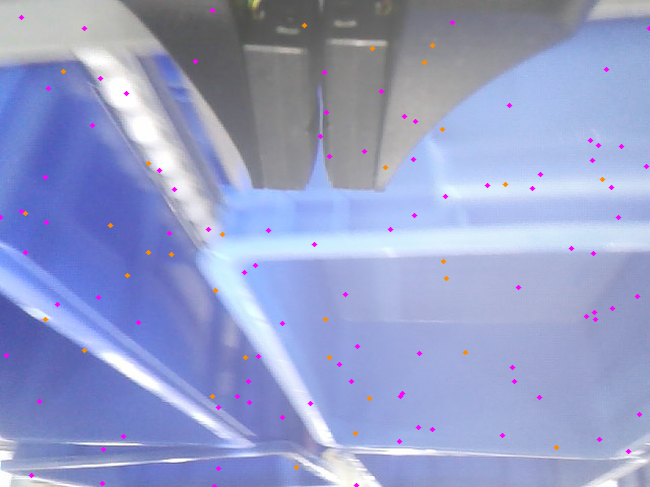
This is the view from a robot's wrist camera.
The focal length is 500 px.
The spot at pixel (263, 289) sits 11.8 in from the camera.
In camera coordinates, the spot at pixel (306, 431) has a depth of 29.1 in.
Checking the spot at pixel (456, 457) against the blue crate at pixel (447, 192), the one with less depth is the blue crate at pixel (447, 192).
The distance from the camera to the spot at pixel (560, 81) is 10.1 in.
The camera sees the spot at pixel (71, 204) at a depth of 12.7 in.
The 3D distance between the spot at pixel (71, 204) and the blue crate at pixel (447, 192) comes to 9.5 in.
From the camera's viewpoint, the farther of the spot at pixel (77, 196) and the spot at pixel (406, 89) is the spot at pixel (77, 196).
